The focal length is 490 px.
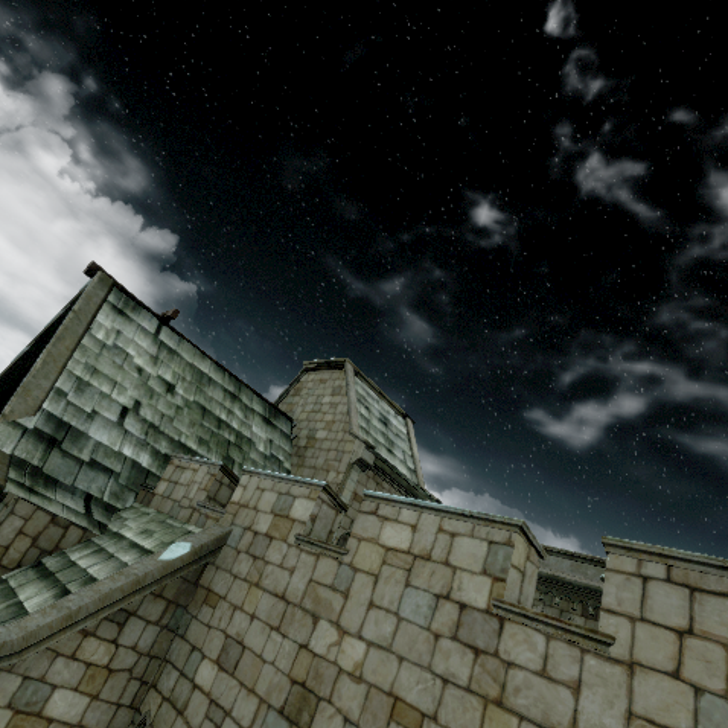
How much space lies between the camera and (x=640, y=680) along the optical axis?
4.37m

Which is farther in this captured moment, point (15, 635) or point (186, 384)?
point (186, 384)

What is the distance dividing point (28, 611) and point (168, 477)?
4.11 m

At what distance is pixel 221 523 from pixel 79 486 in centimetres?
388

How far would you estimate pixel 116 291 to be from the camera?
45.9 feet

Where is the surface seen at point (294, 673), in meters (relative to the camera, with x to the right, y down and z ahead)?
(-0.89, 3.80, 6.29)

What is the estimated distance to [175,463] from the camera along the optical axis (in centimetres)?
1127

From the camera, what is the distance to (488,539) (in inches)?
228

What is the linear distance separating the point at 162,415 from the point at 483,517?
33.4 ft

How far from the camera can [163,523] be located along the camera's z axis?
981cm

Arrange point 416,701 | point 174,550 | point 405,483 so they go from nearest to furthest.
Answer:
point 416,701
point 174,550
point 405,483

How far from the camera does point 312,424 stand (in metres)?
17.9

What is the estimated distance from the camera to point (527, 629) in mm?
5039

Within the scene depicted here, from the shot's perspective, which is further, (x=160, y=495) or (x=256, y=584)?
(x=160, y=495)

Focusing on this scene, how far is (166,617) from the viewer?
7.91m

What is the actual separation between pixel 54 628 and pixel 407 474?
13.1m

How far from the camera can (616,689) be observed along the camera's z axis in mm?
4422

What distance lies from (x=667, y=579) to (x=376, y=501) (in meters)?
3.42

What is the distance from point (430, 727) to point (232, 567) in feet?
13.5

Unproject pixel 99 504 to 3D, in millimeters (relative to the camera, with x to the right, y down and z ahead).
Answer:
(-5865, 3125, 10593)

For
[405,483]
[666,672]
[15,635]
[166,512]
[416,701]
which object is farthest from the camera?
[405,483]

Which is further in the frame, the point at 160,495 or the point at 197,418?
the point at 197,418

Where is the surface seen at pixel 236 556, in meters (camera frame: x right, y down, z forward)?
(-2.13, 3.17, 8.15)
